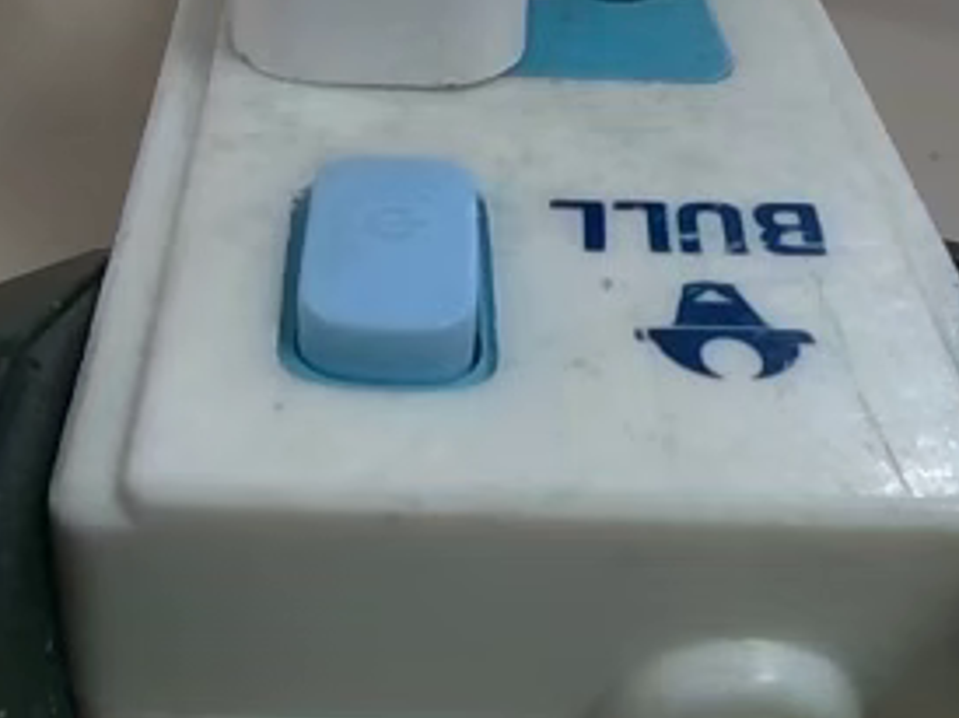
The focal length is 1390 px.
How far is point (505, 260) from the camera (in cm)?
9.0
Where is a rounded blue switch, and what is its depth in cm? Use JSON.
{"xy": [386, 278], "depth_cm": 8.3}
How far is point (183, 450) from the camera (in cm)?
7.5
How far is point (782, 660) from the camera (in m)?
0.08
